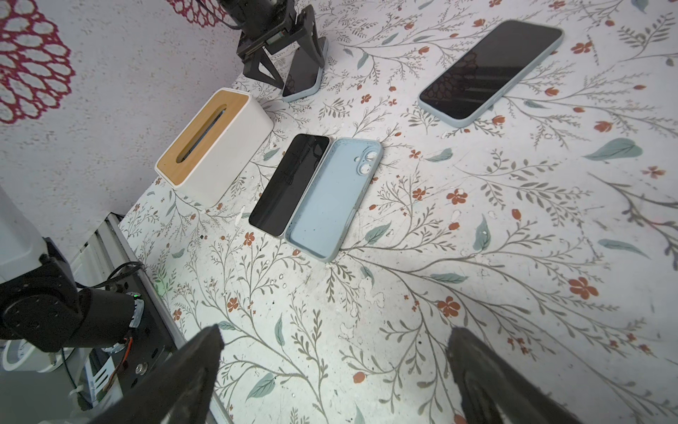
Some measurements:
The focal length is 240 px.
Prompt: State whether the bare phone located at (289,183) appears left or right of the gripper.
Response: Left.

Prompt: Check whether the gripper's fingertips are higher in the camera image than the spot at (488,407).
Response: Yes.

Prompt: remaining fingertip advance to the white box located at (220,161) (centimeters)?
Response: Around 29.5cm.

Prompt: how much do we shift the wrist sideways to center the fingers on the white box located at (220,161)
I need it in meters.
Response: Left by 0.183m.

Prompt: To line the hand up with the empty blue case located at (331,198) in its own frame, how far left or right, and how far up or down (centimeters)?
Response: Left by 0.9cm, down by 3.3cm.

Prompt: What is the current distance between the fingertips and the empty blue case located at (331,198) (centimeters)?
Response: Around 20.7cm.

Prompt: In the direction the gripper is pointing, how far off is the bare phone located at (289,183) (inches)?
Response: Around 9.5in.

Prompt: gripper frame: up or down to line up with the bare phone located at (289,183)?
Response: Down.

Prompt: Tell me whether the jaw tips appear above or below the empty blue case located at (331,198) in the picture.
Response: Below.

